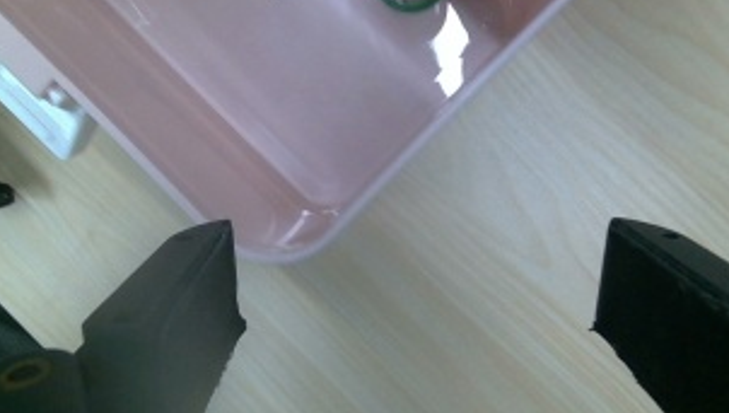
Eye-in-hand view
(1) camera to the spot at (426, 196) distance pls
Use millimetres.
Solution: Approx. 281 mm.
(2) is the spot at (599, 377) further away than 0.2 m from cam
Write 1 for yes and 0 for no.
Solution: 1
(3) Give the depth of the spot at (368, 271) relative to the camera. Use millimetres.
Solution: Approx. 286 mm.
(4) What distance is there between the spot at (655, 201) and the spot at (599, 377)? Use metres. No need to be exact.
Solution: Approx. 0.10 m.
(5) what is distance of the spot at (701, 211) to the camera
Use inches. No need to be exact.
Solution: Approx. 11 in.
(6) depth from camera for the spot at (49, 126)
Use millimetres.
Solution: Approx. 183 mm.
